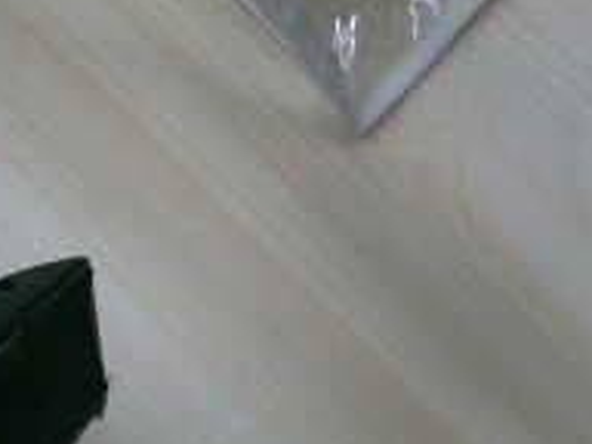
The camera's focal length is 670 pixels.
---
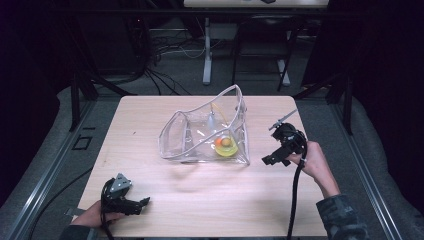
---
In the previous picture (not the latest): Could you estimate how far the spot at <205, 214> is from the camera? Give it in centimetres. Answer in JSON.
{"value_cm": 23.2}

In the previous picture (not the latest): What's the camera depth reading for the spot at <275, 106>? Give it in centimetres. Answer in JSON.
{"value_cm": 23.3}

